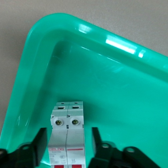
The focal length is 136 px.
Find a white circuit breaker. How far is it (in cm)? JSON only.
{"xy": [68, 134], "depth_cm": 13.7}
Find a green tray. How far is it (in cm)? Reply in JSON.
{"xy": [52, 30], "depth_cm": 13.6}
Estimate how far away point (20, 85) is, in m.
0.15
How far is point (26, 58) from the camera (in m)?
0.14
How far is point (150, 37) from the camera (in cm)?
15.8
